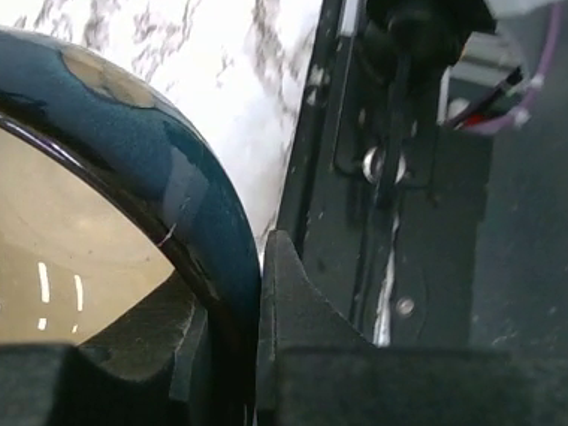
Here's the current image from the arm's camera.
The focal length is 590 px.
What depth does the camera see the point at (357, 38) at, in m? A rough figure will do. 0.43 metres.
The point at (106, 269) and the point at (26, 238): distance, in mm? 24 millimetres.
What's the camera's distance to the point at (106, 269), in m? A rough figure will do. 0.15 metres.
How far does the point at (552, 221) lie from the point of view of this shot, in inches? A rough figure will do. 17 inches.
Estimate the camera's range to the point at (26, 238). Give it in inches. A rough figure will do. 6 inches.
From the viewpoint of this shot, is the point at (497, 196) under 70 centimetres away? Yep.
